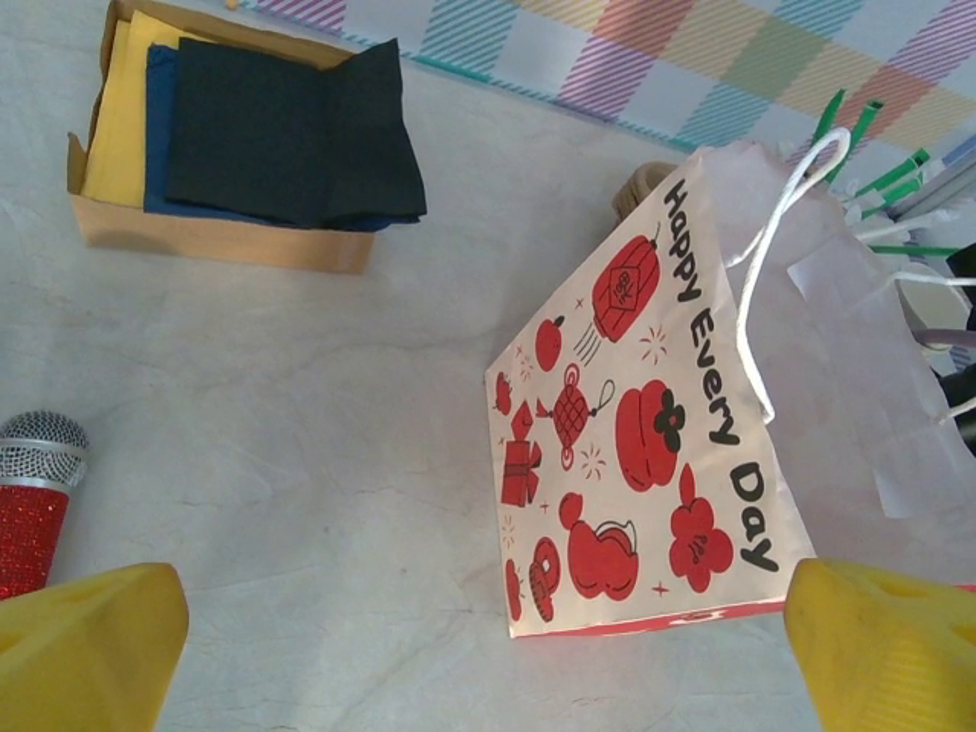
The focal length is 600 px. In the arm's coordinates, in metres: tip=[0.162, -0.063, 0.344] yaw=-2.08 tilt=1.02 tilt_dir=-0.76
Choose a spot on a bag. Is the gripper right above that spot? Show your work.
Bag: pixel (656, 426)
Spot straight below the gripper: (279, 678)
Gap right in the image: about 0.143 m
Gap up in the image: about 0.105 m
Image right, in the arm's axes = (cos(yaw), sin(yaw)) = (cos(-2.08), sin(-2.08)) = (-0.487, -0.873)
Image up, in the arm's axes = (-sin(yaw), cos(yaw)) = (0.873, -0.487)
Move = gap right * image right + gap up * image up = 0.143 * (-0.487, -0.873) + 0.105 * (0.873, -0.487) = (0.022, -0.176) m
Target = tip + move = (0.162, -0.063) + (0.022, -0.176) = (0.184, -0.239) m
Distance to move = sqrt(0.022^2 + (-0.176)^2) = 0.177 m
Lined up (within 0.02 m)? 0.177 >= 0.02, so no
